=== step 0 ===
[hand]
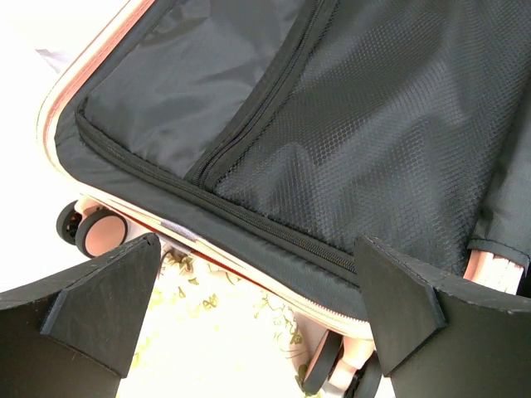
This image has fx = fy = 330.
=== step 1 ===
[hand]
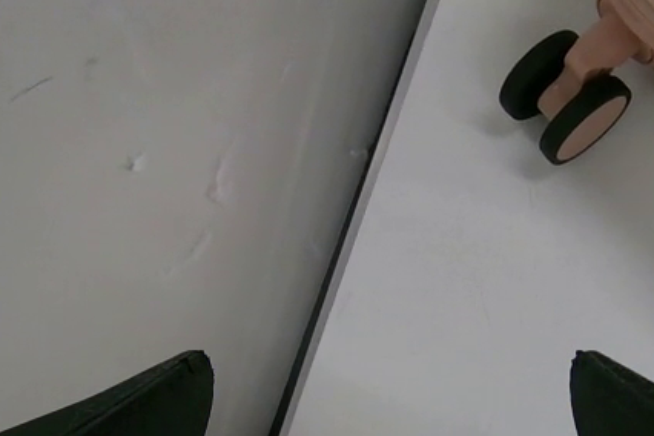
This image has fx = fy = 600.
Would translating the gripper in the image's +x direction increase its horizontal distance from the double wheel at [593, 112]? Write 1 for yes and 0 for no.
0
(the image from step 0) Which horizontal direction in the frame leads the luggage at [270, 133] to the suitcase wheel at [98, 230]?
left
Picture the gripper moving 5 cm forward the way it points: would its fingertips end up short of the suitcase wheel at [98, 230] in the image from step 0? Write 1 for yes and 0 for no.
1
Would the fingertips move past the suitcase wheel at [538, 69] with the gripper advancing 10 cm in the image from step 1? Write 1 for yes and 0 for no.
0
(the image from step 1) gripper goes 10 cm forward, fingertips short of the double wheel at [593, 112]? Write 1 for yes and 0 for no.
1
